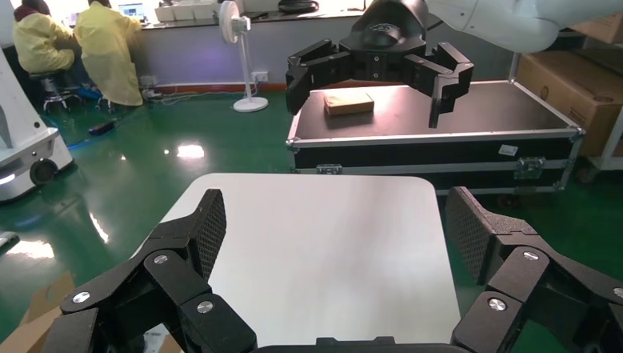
depth order pixel [396, 270] vs pixel [0, 234] - farther - Pixel [0, 234]
pixel [226, 286] observed depth - 0.60 m
real distance pixel [0, 234] to pixel [614, 121] - 3.77 m
pixel [614, 121] observed depth - 2.10 m
range to pixel [92, 44] - 3.59 m
